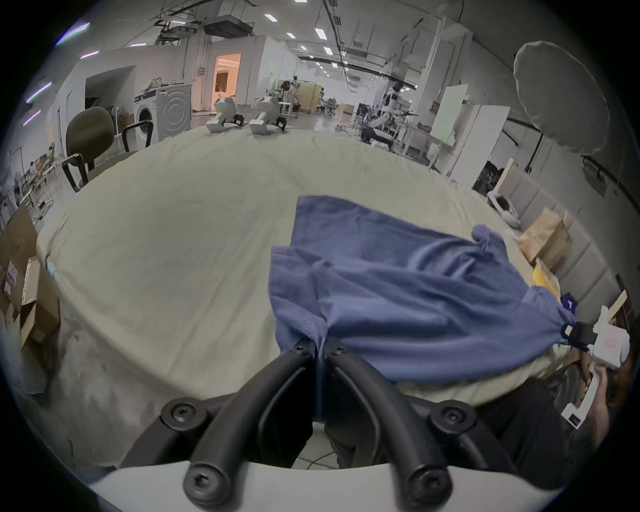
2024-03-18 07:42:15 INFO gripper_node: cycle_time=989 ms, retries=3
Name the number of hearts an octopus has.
An octopus has three hearts.

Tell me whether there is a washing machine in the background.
Yes, there is a front-loading washing machine in the background on the left.

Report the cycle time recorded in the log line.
The recorded cycle time is 989 ms.

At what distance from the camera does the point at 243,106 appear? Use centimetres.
479.9 centimeters

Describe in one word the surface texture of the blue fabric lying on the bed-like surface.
Wrinkled

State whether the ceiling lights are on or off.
They are switched on.

